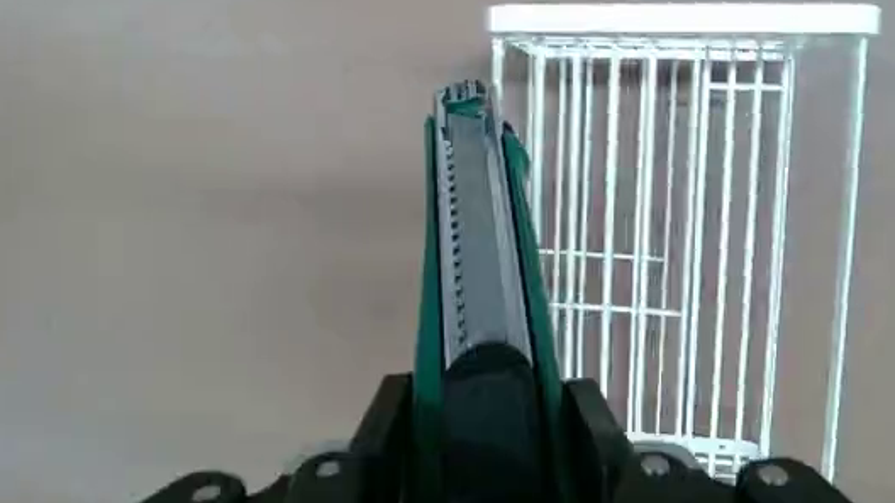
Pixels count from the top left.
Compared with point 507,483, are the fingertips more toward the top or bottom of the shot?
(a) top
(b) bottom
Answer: (a)
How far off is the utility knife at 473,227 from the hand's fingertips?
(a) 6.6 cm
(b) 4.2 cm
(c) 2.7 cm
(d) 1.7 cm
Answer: (b)
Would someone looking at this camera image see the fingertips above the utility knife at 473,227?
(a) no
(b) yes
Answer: (a)
